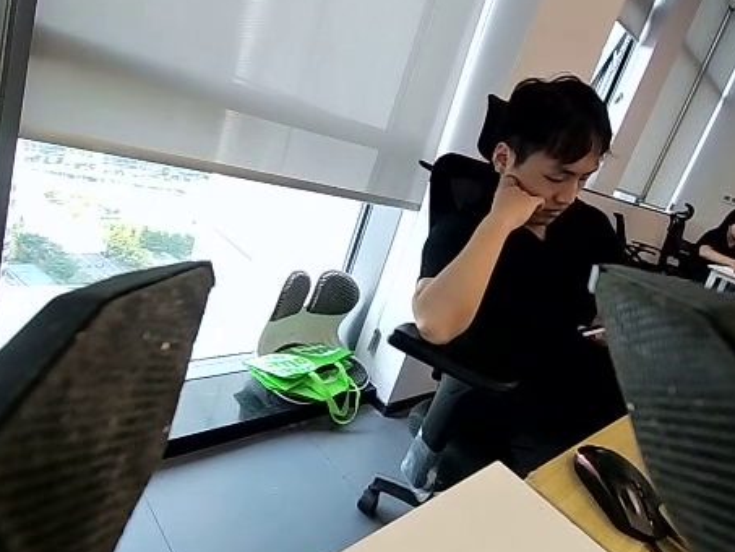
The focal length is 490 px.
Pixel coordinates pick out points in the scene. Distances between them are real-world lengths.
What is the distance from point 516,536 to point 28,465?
405 millimetres

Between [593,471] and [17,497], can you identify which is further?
[593,471]

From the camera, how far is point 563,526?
40.7cm

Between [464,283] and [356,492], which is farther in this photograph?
[356,492]

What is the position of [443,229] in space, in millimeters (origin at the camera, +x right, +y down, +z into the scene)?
(155, -95, 987)

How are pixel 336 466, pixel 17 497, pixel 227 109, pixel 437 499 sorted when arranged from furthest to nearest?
pixel 336 466 → pixel 227 109 → pixel 437 499 → pixel 17 497

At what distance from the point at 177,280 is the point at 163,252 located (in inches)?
52.48

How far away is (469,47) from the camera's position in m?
1.494

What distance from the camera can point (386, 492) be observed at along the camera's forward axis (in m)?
1.290

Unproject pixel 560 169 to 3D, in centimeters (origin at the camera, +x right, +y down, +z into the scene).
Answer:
(34.9, -19.3, 85.9)

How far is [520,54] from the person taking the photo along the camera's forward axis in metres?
1.335

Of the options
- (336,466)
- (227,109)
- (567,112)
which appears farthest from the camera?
(336,466)

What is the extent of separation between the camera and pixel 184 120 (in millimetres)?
1109

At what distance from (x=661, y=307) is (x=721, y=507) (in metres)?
0.027

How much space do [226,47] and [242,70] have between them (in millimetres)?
59

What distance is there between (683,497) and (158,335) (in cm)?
8.1

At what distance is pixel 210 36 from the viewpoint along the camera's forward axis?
105.6cm

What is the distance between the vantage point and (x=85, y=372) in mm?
64

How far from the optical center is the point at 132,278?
80 mm

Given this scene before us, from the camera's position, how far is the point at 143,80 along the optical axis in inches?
40.01

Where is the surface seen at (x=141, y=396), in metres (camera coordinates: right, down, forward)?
(-0.033, 0.018, 0.076)

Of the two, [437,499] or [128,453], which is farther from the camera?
[437,499]

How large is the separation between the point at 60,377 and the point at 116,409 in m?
0.012
